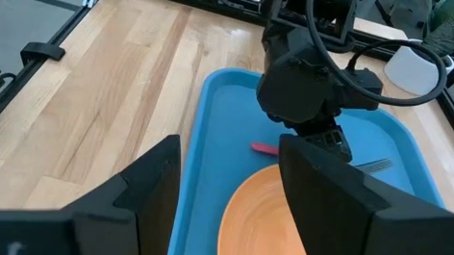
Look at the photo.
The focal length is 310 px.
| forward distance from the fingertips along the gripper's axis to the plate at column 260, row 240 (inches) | 6.5 |
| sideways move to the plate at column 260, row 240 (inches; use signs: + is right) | 2.2 |
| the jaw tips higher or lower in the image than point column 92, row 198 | higher |
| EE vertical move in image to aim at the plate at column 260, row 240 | down |
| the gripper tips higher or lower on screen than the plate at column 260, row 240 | higher |
